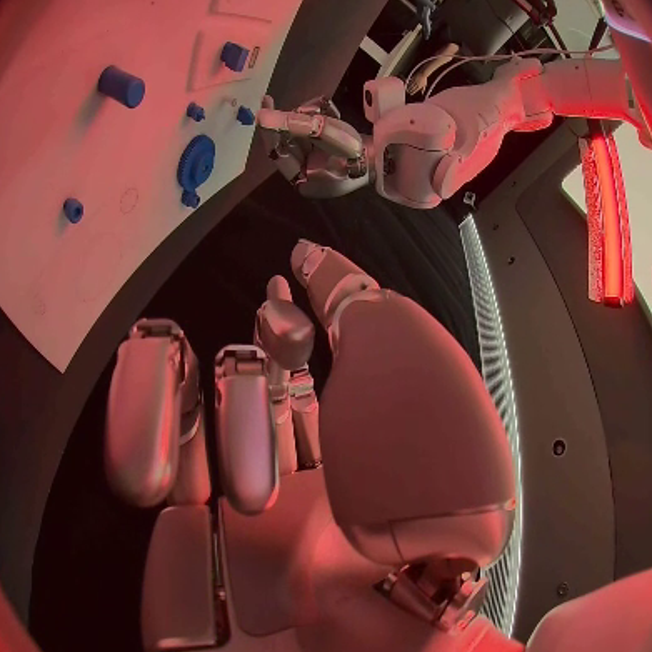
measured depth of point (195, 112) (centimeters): 17.5
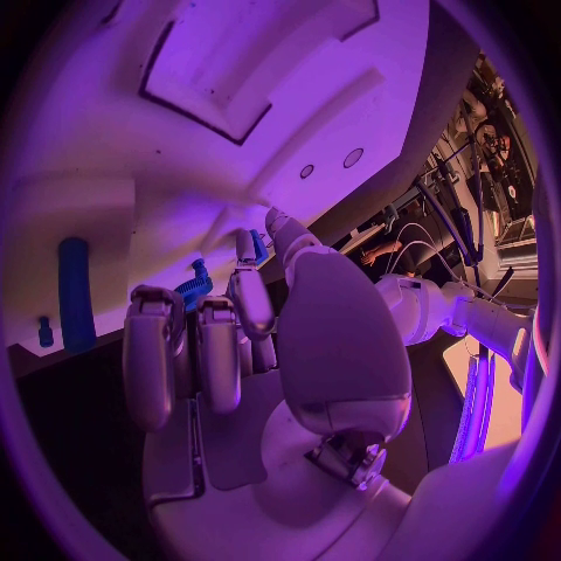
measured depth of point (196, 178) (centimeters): 7.4
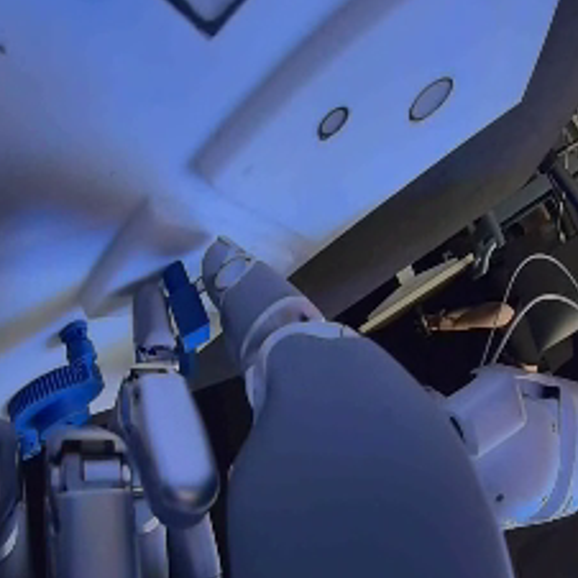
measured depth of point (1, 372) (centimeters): 12.1
